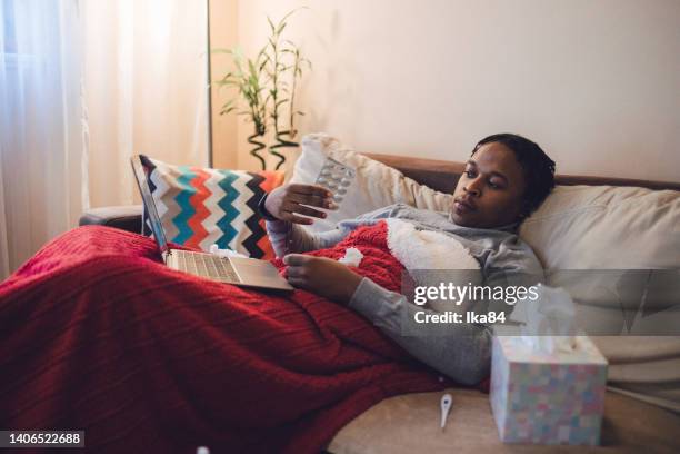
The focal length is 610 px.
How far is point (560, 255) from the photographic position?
54.2 inches

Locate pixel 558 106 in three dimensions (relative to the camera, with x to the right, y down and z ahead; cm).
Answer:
(63, -35, 177)

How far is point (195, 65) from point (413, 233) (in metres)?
1.56

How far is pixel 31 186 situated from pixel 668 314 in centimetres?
198

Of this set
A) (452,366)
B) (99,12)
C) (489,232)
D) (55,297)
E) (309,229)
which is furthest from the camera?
(99,12)

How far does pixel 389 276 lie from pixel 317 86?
1.31 metres

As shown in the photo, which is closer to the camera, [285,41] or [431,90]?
[431,90]

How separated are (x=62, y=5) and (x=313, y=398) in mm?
1728

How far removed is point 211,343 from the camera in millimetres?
1001

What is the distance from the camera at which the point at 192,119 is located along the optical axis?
2.60 meters

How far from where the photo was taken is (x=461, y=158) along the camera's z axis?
2.00 m

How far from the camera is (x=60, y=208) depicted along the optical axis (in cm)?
218

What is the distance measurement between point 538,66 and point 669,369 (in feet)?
3.18

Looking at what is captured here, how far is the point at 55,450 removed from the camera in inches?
35.1

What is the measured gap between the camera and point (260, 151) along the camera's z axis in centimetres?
277

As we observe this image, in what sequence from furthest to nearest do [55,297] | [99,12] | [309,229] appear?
[99,12] > [309,229] > [55,297]

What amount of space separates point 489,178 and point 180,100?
1544 mm

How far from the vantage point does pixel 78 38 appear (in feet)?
7.03

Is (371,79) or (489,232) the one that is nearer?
(489,232)

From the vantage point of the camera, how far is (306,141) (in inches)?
76.9

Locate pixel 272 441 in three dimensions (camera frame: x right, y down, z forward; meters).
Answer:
(-0.12, 0.37, 1.06)

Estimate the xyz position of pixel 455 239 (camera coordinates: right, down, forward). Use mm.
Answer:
(265, 29, 1411)
